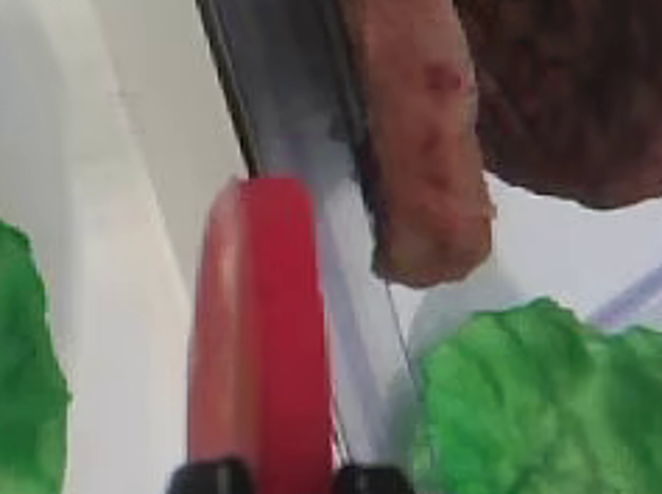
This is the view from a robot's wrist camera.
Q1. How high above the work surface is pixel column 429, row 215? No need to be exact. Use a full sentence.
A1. Measured up from the work surface, pixel column 429, row 215 is at 0.08m.

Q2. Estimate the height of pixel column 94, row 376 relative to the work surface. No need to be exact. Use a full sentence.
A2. Measured up from the work surface, pixel column 94, row 376 is at 0.00m.

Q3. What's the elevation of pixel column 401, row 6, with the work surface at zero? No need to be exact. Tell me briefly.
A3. Pixel column 401, row 6 is 0.08m above the work surface.

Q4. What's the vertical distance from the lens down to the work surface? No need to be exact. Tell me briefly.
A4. The camera is 0.23m above the work surface.

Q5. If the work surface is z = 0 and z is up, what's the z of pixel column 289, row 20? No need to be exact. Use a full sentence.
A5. Relative to the work surface, the height of pixel column 289, row 20 is 0.02m.

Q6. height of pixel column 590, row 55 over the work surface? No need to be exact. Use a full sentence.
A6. Measured up from the work surface, pixel column 590, row 55 is at 0.06m.

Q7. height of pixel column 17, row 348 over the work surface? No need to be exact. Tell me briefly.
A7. Pixel column 17, row 348 is 0.02m above the work surface.

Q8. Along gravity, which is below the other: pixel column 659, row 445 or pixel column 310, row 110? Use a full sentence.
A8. Of pixel column 659, row 445 and pixel column 310, row 110, pixel column 310, row 110 is lower.

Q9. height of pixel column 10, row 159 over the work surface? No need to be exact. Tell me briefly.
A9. Pixel column 10, row 159 is 0.00m above the work surface.

